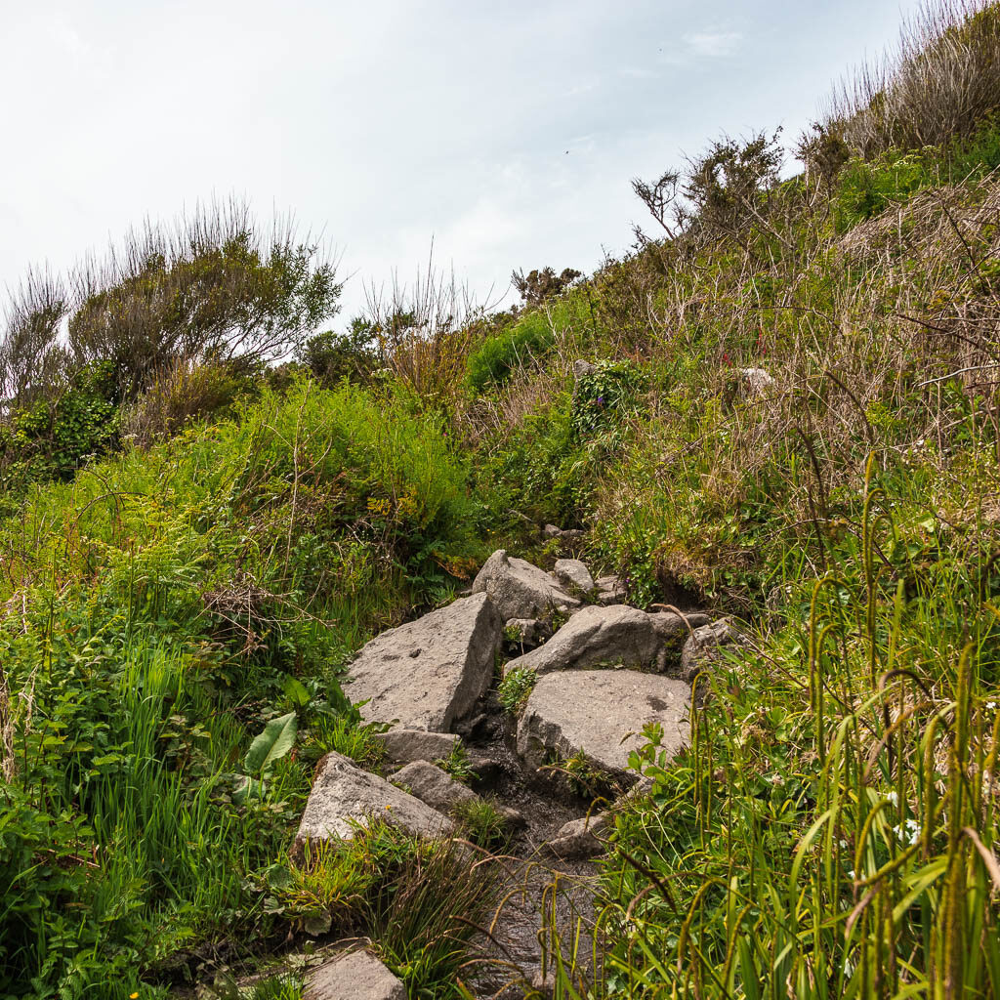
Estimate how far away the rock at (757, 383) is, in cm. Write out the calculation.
Opposite edges: (741, 381), (776, 381)
Real size ≈ 27.5 cm
Apparent size = 776 − 741 = 35 px
Focal length ≈ 710 px
Depth = focal length × real size / apparent size = 710 × 27.5 / 35 = 557.9 cm
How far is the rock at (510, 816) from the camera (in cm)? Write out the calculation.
Opposite edges: (493, 802), (526, 826)
Real size ≈ 18.8 cm
Apparent size = √((526 − 493)² + (826 − 802)²) = 41 px
Depth = focal length × real size / apparent size = 710 × 18.8 / 41 = 325.6 cm
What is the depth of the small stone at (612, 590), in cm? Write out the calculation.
Opposite edges: (595, 589), (626, 589)
Real size ≈ 24.0 cm
Apparent size = 626 − 595 = 31 px
Depth = focal length × real size / apparent size = 710 × 24.0 / 31 = 549.7 cm
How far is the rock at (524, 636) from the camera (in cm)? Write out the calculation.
Opposite edges: (503, 634), (551, 634)
Real size ≈ 34.4 cm
Apparent size = 551 − 503 = 48 px
Depth = focal length × real size / apparent size = 710 × 34.4 / 48 = 508.8 cm
